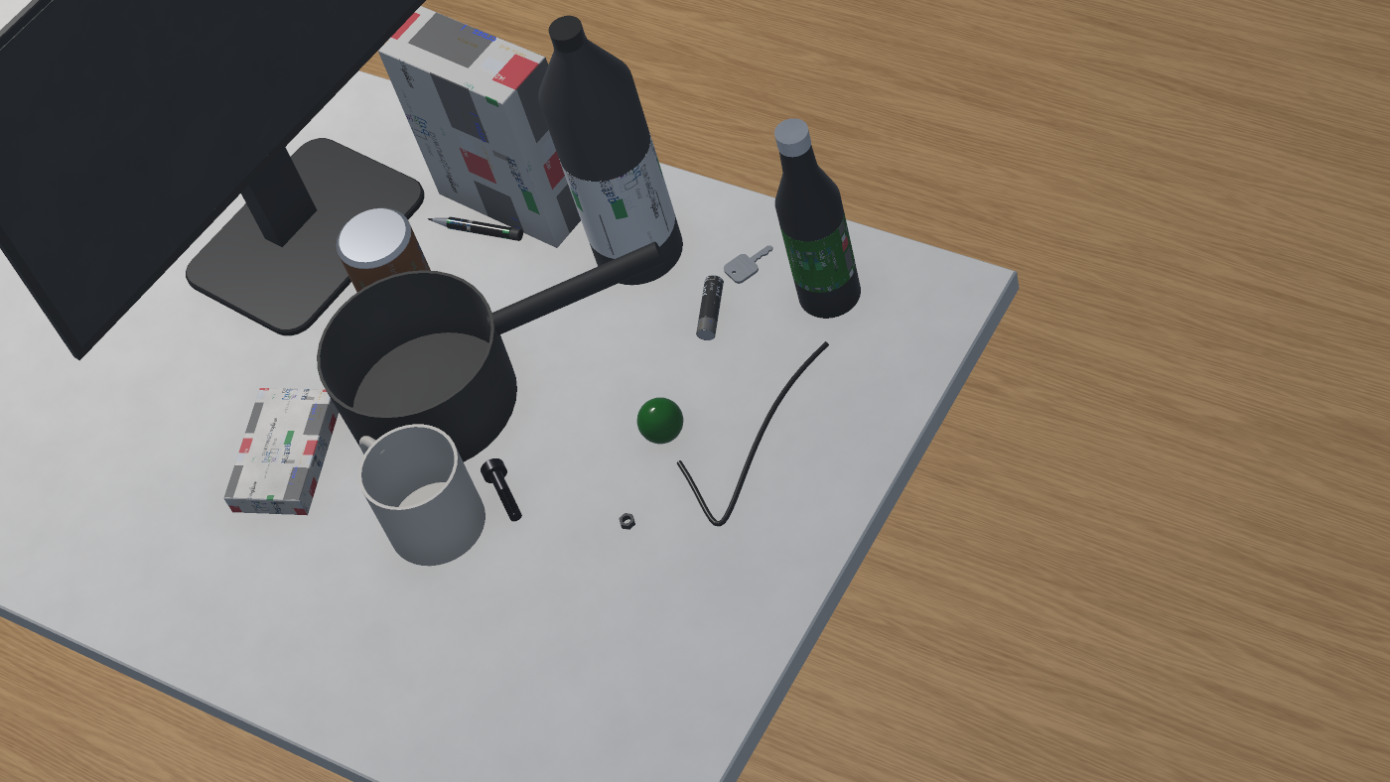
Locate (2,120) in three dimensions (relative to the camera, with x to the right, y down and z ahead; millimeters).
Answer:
(-593, -232, 2003)

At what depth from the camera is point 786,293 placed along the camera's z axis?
7.331 ft

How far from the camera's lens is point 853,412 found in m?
2.138

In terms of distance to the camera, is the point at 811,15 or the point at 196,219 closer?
the point at 196,219

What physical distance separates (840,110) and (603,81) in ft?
3.852

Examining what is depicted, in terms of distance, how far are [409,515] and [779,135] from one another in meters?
0.466

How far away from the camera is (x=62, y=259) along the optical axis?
2.125m

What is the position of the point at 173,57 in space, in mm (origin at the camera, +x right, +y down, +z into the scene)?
(-476, -305, 2137)

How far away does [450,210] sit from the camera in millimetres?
2381

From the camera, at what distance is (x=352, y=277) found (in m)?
2.239

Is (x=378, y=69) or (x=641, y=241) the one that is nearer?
(x=641, y=241)

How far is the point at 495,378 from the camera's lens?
85.16 inches

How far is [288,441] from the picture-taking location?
7.259 feet

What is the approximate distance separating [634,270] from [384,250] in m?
0.252

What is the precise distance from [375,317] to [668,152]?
105.9cm

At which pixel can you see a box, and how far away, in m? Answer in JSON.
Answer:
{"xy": [481, 122], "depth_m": 2.211}

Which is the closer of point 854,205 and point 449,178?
point 449,178

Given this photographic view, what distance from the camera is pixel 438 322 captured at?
2.269 meters
